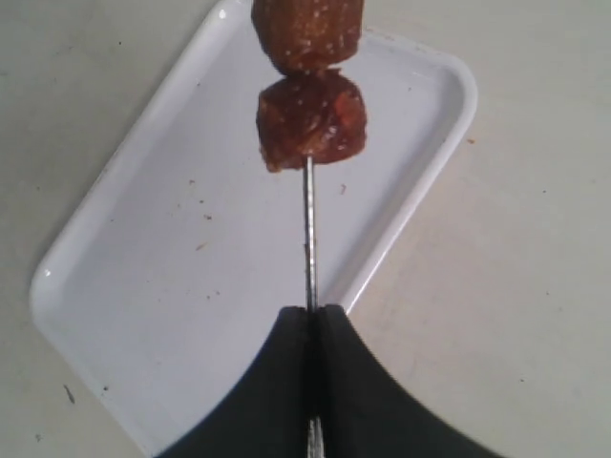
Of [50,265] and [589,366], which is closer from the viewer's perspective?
[589,366]

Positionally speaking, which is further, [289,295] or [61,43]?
[61,43]

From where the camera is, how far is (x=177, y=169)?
1.003ft

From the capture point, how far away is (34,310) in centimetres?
30.6

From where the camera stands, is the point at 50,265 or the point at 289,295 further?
the point at 50,265

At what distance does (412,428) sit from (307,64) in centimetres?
7.5

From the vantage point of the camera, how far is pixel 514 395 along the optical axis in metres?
0.20

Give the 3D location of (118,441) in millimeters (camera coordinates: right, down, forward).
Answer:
(-104, 131, 268)

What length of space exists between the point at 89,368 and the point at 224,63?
21.1 centimetres

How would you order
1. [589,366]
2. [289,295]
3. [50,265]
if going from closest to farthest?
[589,366], [289,295], [50,265]

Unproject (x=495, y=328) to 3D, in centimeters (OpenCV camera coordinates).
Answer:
(8.7, 5.4, 21.4)

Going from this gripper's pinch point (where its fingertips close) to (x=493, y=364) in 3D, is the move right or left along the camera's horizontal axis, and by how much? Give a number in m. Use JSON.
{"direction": "right", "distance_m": 0.082}

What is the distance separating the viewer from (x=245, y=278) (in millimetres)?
266

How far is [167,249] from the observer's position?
0.29 m

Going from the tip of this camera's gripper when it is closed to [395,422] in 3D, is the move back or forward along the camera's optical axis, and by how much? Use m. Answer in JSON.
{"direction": "back", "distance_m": 0.051}

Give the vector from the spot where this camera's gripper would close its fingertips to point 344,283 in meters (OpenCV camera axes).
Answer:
(0.019, 0.004, 0.121)

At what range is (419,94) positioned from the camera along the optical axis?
0.26 meters

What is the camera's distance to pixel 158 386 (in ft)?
0.88

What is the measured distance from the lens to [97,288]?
30.2 centimetres

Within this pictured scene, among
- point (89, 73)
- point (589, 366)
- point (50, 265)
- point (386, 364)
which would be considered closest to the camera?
point (589, 366)

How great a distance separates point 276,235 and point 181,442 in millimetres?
201

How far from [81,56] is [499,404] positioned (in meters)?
0.37

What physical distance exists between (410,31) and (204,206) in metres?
0.16

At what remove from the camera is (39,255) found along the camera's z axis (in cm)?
33.1

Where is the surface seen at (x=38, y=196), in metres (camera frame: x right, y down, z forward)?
(-0.194, -0.010, 0.349)

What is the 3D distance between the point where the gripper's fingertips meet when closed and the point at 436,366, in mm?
122

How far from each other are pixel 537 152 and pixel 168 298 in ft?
0.71
